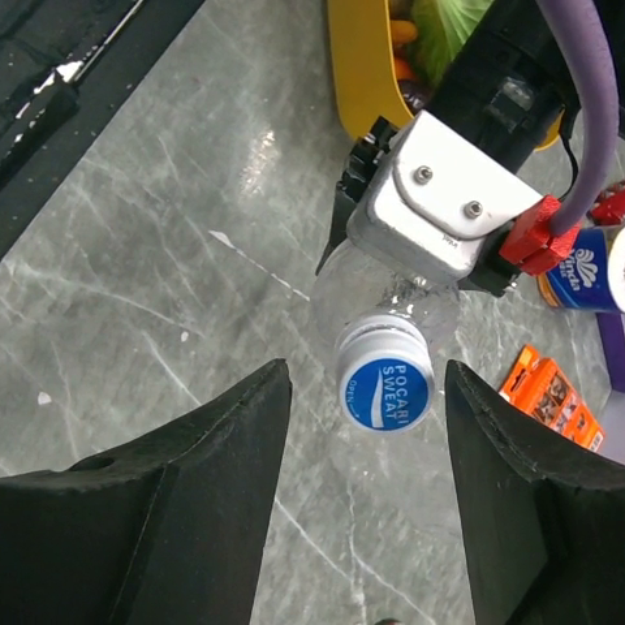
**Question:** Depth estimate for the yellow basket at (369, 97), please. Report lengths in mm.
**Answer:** Roughly 418 mm.

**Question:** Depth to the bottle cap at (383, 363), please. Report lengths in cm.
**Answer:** The bottle cap at (383, 363) sits about 14.9 cm away.

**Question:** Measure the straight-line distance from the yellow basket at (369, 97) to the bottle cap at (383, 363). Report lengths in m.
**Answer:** Somewhere around 0.330 m.

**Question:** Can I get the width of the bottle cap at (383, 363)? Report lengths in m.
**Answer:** 0.028 m wide.

